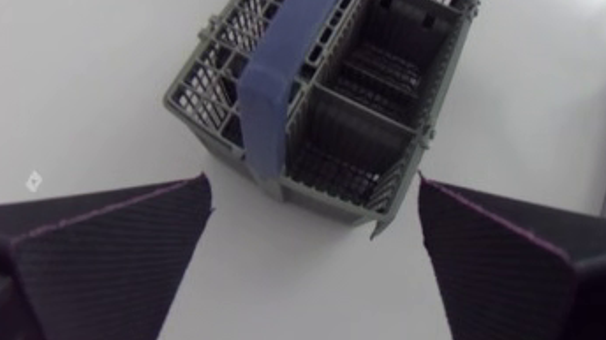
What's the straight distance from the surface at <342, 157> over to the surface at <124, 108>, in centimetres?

Approximately 20.8 centimetres.

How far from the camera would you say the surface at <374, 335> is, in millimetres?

Approximately 313 millimetres.

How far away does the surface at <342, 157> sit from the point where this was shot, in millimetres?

Approximately 329 millimetres.

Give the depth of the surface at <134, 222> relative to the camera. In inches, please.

Approximately 2.9 inches.

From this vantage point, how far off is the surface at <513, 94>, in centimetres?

Approximately 35.9 centimetres.

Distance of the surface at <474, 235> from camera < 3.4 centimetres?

No.

